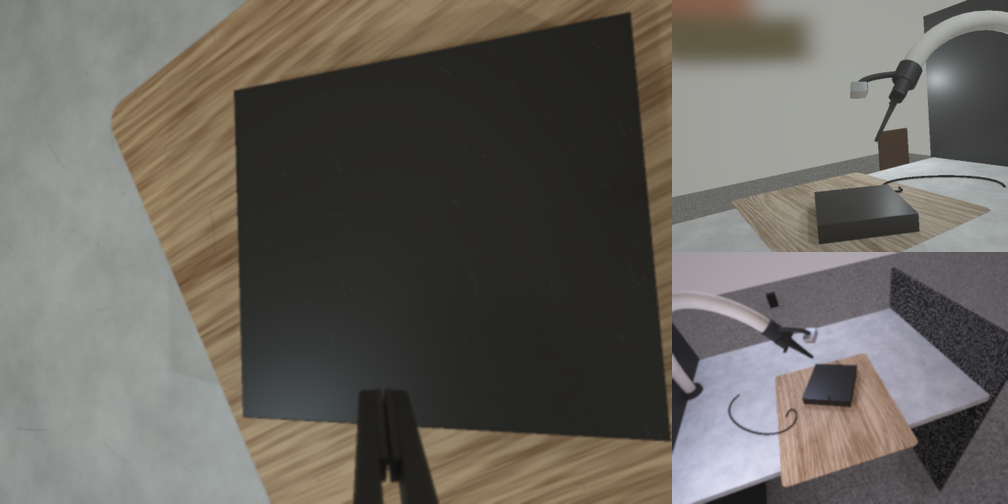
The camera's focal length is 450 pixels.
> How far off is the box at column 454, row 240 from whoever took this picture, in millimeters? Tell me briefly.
Somewhere near 216 mm.
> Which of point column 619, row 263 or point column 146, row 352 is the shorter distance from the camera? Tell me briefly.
Point column 619, row 263, by the look of it.
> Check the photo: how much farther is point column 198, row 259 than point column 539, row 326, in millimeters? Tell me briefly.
Depth difference is 99 mm.
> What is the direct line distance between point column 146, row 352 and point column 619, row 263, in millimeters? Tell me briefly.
Straight line: 287 mm.
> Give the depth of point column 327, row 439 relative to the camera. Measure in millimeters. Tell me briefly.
Roughly 267 mm from the viewpoint.
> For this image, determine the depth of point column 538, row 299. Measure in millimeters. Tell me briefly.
About 203 mm from the camera.
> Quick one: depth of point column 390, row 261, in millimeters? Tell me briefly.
It's about 225 mm away.
